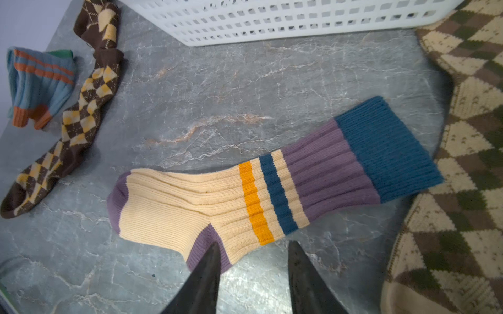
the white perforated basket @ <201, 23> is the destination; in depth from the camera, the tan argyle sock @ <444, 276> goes farther
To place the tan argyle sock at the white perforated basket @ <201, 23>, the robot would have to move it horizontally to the left in the image.
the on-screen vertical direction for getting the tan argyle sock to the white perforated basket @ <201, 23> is up
